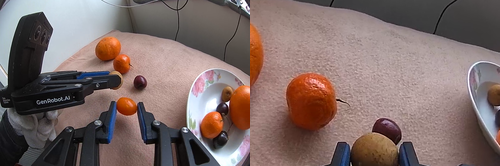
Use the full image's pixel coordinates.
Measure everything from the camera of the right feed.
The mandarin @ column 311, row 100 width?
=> Around 34 millimeters.
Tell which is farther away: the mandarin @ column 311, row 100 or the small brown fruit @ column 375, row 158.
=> The mandarin.
